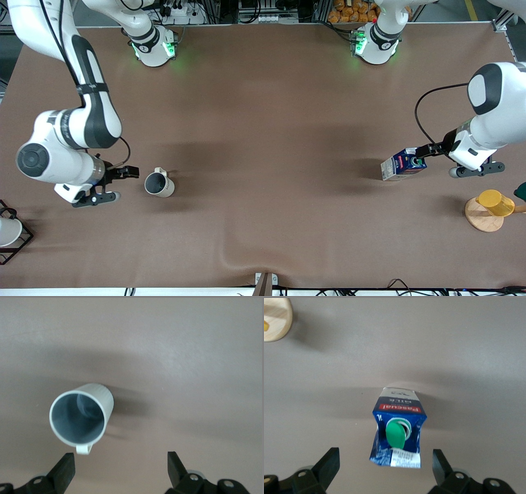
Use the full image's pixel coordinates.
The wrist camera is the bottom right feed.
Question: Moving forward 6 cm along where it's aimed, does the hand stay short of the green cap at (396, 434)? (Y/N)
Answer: N.

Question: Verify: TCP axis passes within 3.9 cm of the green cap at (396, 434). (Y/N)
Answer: Y.

